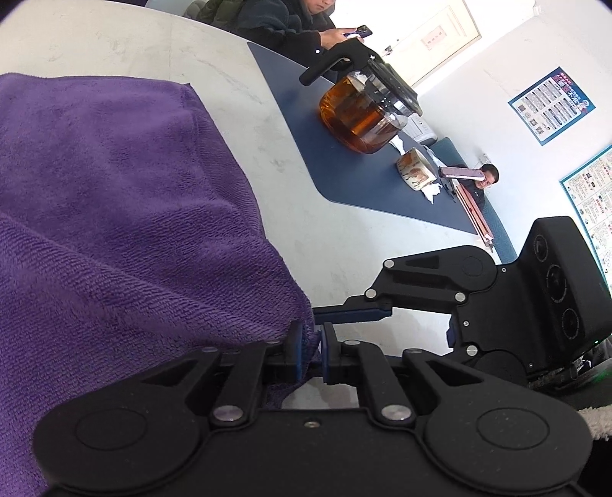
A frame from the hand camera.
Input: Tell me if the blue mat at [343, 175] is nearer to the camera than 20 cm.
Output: No.
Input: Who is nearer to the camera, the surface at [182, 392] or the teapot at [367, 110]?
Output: The surface at [182, 392].
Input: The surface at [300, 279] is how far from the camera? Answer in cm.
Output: 21.8 cm.
